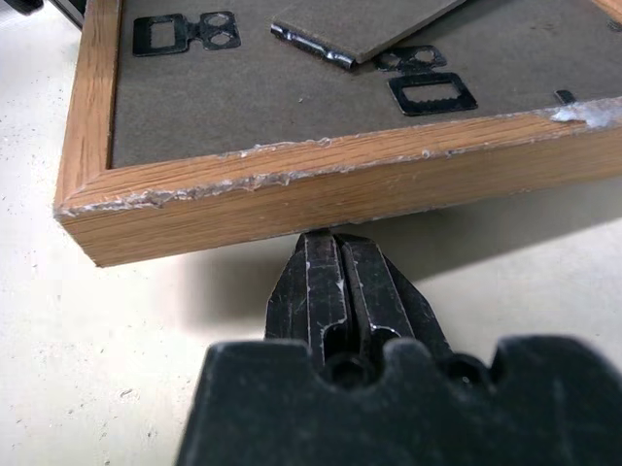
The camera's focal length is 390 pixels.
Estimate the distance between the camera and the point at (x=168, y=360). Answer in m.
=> 0.114
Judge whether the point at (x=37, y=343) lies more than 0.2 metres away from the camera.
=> nope
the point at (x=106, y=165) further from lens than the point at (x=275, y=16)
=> nope
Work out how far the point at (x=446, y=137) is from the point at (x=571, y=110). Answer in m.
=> 0.038
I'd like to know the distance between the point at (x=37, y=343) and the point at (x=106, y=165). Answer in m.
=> 0.069
